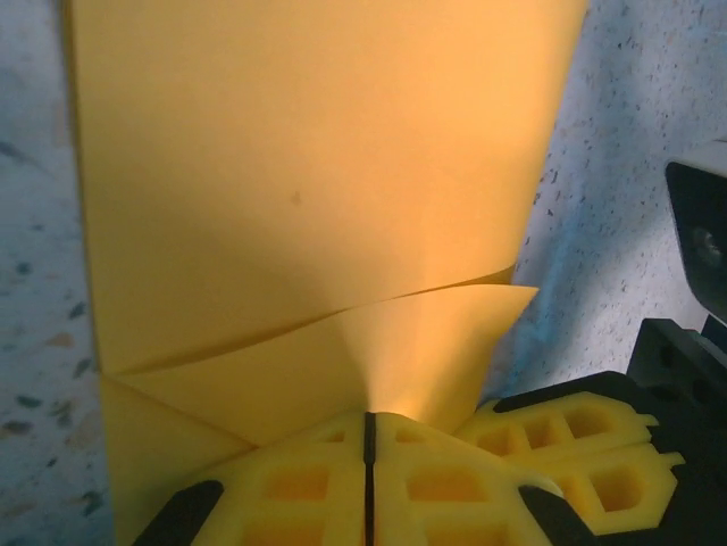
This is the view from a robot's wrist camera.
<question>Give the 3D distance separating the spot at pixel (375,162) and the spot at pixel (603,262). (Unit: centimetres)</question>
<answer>They're about 13.7 centimetres apart.</answer>
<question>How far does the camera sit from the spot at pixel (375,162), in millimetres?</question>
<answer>Close to 70 millimetres.</answer>
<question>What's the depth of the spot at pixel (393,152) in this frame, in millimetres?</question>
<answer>It's 72 millimetres away.</answer>
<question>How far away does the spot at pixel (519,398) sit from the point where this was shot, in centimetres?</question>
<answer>I'd say 12.8 centimetres.</answer>
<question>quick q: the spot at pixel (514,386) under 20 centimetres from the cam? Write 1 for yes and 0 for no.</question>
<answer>1</answer>
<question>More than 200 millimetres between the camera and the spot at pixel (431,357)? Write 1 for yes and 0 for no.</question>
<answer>0</answer>
